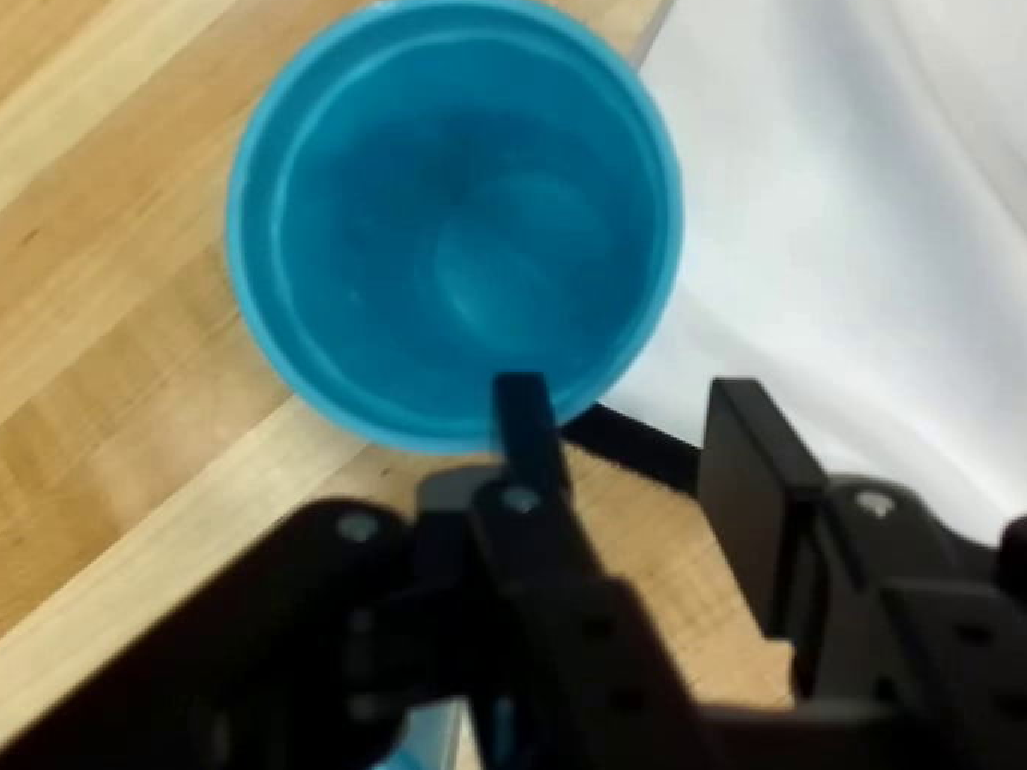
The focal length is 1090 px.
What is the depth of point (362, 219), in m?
0.227
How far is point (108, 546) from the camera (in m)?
0.340
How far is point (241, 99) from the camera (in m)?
0.334
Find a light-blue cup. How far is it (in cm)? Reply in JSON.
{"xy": [501, 99], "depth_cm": 21.3}
